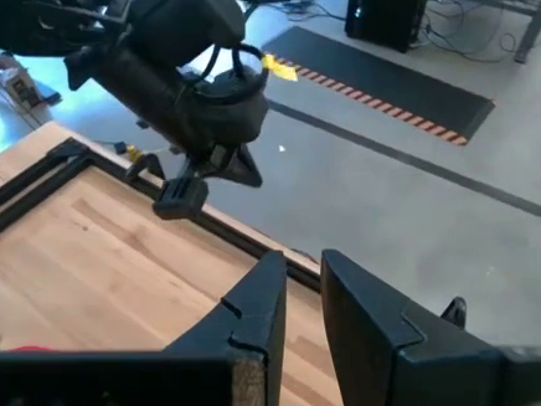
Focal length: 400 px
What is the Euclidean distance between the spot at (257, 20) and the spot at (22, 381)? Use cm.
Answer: 328
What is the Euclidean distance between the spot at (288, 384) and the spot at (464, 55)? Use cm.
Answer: 277
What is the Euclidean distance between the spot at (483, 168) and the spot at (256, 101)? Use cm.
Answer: 195
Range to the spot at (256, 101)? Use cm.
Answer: 36
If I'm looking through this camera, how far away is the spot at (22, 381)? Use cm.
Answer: 3
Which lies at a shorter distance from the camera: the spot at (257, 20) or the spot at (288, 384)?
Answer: spot at (288, 384)
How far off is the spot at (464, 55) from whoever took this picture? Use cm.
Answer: 266
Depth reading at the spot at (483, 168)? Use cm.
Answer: 199
